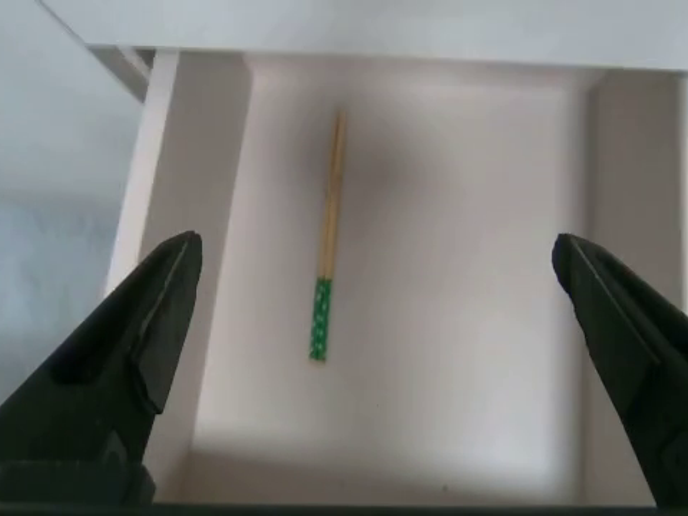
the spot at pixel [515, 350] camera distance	40.3 centimetres.
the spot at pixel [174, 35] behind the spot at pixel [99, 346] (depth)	16.6 centimetres.
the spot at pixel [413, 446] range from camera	39.6 centimetres.
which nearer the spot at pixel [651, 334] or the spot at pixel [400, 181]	The spot at pixel [651, 334].
